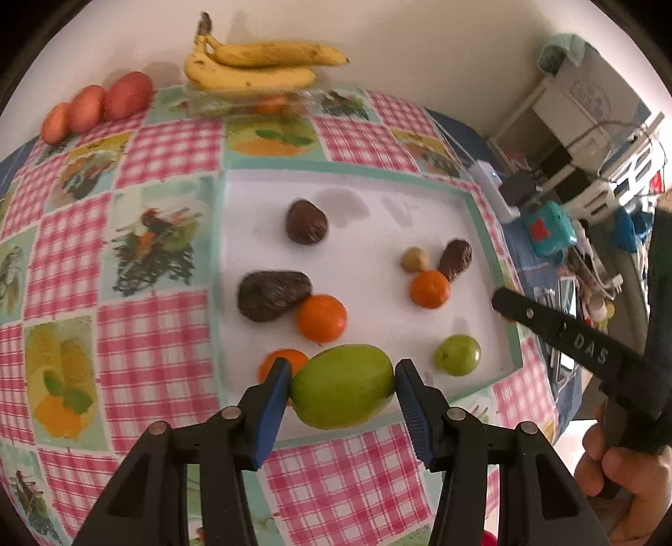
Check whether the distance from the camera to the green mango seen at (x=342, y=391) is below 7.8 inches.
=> Yes
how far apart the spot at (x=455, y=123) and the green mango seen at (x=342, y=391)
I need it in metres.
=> ~0.620 metres
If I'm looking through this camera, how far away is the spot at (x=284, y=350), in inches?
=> 6.5 inches.
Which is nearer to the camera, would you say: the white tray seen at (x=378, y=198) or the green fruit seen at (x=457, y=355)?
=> The green fruit, it seems.
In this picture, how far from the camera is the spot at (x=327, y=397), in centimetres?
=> Somewhere near 10.1 centimetres.
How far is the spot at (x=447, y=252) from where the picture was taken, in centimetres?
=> 24.7 centimetres from the camera.
